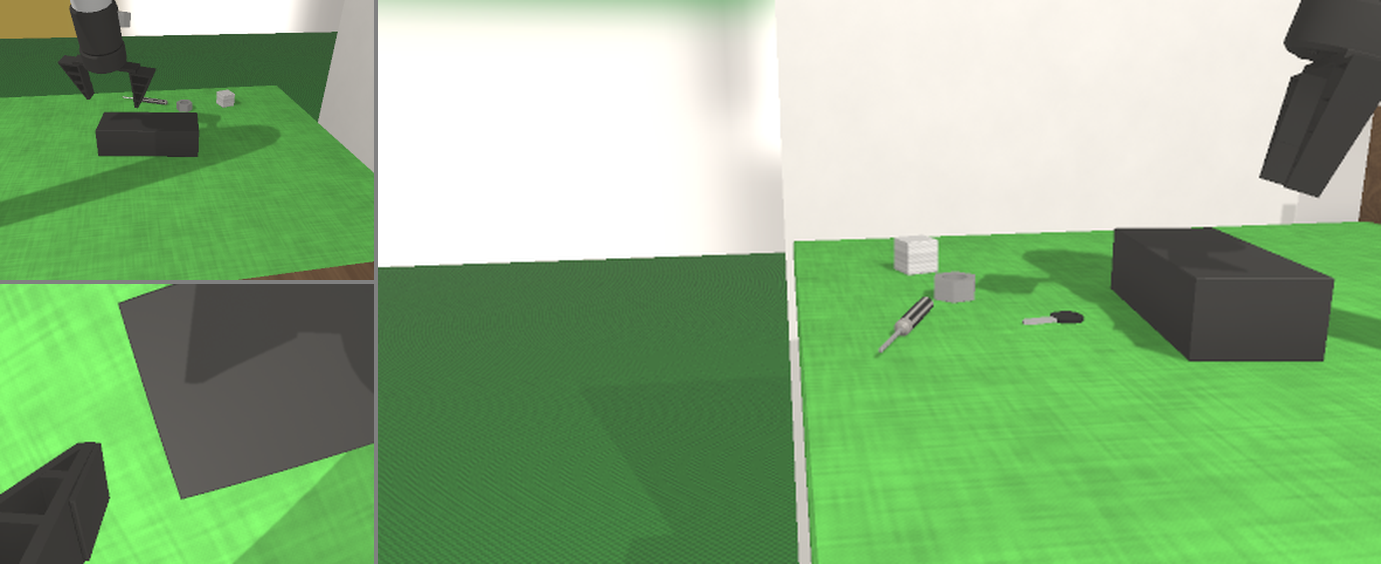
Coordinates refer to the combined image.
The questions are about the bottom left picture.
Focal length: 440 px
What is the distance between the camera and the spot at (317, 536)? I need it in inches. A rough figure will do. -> Roughly 9 in
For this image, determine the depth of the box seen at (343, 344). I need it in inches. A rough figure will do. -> Roughly 6 in
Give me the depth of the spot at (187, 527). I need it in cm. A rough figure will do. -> Roughly 23 cm
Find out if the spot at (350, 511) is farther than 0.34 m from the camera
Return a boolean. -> False
